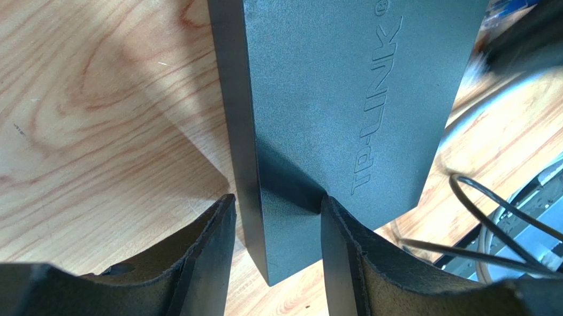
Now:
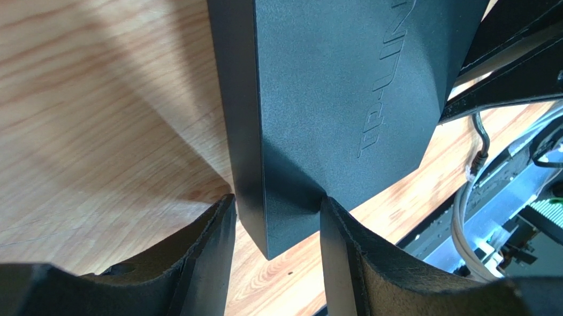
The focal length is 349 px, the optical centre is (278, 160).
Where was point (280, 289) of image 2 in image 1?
out of view
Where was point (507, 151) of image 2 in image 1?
[536, 179]
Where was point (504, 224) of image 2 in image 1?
[555, 248]
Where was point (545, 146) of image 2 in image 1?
out of view
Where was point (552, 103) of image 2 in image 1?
out of view
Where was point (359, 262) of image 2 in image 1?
on the gripper
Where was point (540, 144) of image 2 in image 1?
out of view
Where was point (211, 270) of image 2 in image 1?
on the gripper
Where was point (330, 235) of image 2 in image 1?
on the gripper
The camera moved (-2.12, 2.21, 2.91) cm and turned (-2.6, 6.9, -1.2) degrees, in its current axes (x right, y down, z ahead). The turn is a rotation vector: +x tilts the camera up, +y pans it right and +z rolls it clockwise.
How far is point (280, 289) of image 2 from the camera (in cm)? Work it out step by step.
Same point in image 1: out of view, so can't triangulate
Depth ≈ 26.0 cm
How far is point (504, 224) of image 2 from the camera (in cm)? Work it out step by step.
Same point in image 1: (555, 248)
Lens distortion: small
With the camera's turn undone = (555, 248) rotated by (2.6, -6.9, 1.2) degrees = (488, 230)
Parallax in x = 488 - 504 = -16 px
Pixels from centre = 488 - 278 = 210 px
Depth = (focal length * move right - pixels from centre * move ahead) / parallax = (349 * (-2.12) - 210 * 2.91) / (-16) = (-739.88 - 611.1) / (-16) = -1350.98 / (-16) = 84.4 cm
